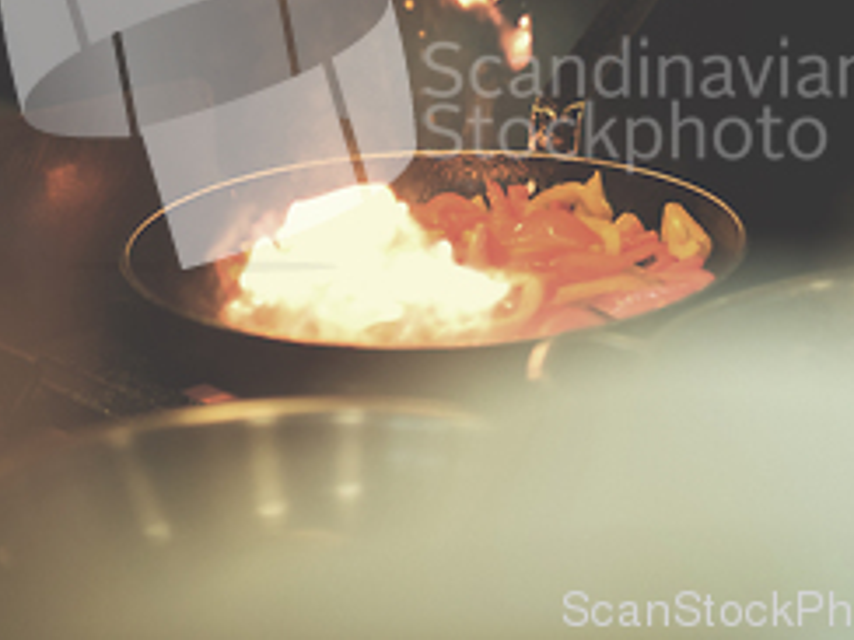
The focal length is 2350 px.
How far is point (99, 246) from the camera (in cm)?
121.5
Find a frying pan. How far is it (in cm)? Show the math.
Pixel: (393, 361)
Opposite edges: (162, 333), (729, 208)
Size in the image = sqrt((729 - 162)**2 + (333 - 208)**2) = 581 px
Actual size ~ 25.1 cm
Distance from the camera = focal length * actual size / size in the image = 2350 * 25.1 / 581 = 101.5 cm
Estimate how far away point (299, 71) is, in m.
1.37
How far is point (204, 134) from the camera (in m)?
1.27
